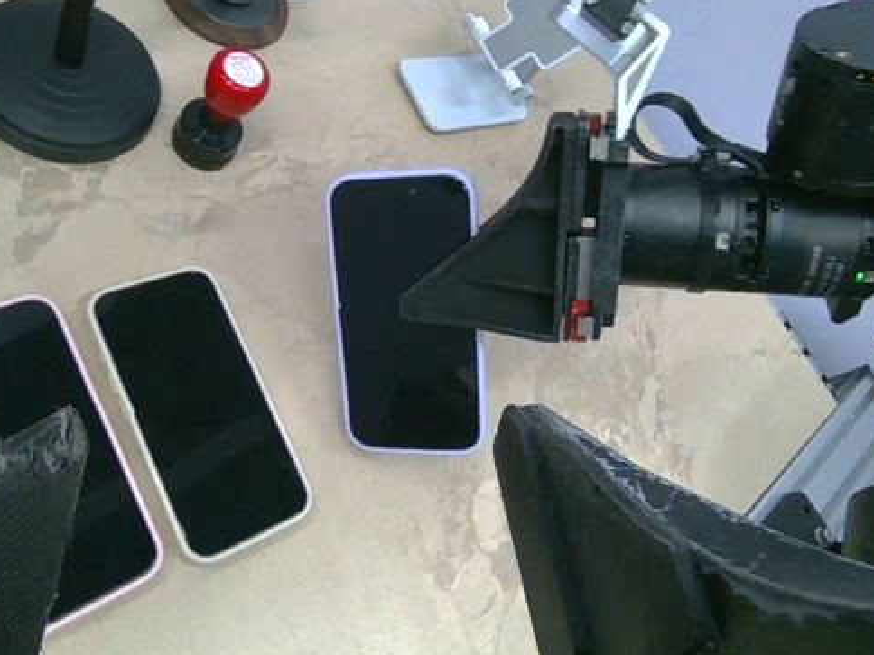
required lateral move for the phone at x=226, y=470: left
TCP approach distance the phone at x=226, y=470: 11.8 cm
